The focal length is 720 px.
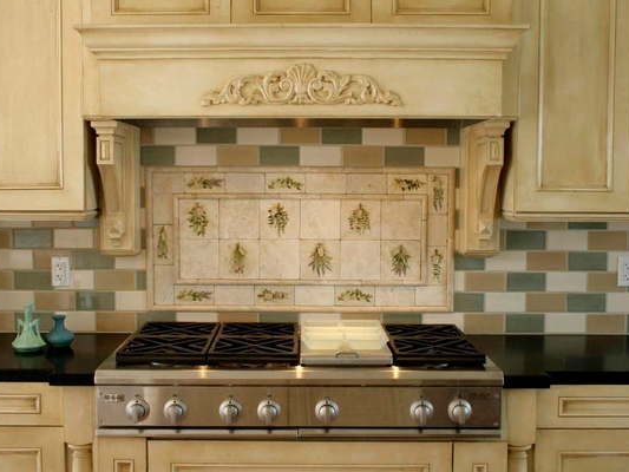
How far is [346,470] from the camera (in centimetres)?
205

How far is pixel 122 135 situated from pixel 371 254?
3.13 feet

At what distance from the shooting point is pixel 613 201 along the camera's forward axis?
7.48ft

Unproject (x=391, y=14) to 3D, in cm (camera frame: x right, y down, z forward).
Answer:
(23, -67, 218)

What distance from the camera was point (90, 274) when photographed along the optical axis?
2.60 m

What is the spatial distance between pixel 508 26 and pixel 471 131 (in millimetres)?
485

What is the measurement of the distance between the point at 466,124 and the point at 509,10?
1.30ft

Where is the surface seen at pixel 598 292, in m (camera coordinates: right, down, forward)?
(1.03, 0.20, 2.64)

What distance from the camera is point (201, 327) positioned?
2.50 m

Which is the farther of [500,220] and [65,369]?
[500,220]

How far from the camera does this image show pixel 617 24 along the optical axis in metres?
2.25

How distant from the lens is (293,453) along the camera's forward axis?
2.04 meters

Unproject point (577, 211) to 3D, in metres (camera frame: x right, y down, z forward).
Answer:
(0.82, -0.08, 2.28)

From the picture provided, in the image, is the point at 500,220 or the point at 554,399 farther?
the point at 500,220

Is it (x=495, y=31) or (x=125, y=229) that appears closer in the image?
(x=495, y=31)

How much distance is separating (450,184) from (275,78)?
0.82 meters

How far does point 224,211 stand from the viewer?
258cm

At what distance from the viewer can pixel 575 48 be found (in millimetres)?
2247

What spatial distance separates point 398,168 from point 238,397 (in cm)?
102

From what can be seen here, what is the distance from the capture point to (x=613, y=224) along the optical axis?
2628 mm

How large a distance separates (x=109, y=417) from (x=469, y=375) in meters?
1.02
